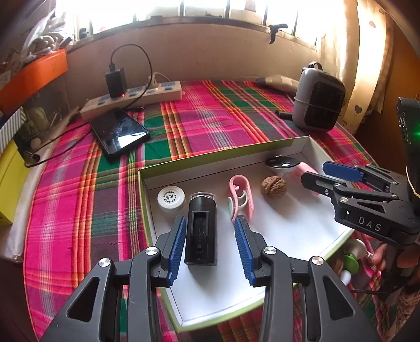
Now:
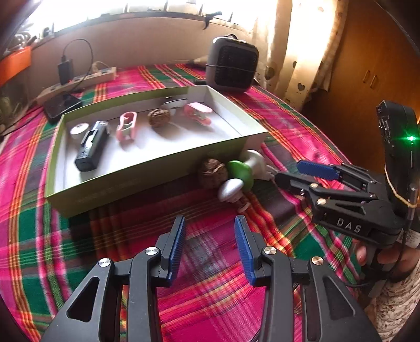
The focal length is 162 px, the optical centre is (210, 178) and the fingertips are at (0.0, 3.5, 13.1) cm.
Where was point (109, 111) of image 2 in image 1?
[204, 167]
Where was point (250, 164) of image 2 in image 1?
[356, 253]
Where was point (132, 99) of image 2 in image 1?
[234, 153]
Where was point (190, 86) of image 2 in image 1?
[296, 139]
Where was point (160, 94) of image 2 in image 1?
[265, 148]
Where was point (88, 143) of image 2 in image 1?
[203, 237]
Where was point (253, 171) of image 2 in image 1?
[358, 258]
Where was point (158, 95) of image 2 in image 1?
[263, 149]
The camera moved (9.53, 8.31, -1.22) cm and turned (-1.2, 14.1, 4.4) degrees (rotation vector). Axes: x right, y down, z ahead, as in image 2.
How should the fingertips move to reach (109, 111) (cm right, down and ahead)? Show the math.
In image 1: (204, 167)
Lens distortion: too large to triangulate
Depth ≈ 18.6 cm
Right of the camera ≈ -14.5 cm
Down from the camera ≈ -9.7 cm
From the fingertips = (right, down, depth) - fingertips = (-14.5, -9.7, 18.6) - (0.0, 3.5, 13.1) = (-14.5, -13.2, 5.5) cm
Between the fingers? no
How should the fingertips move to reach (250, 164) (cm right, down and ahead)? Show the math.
In image 1: (356, 253)
Lens distortion: too large to triangulate
Depth ≈ 15.8 cm
Right of the camera ≈ 4.0 cm
Down from the camera ≈ -1.5 cm
From the fingertips = (right, down, depth) - fingertips = (4.0, -1.5, 15.8) - (0.0, 3.5, 13.1) = (4.0, -5.0, 2.7) cm
Between the fingers? no
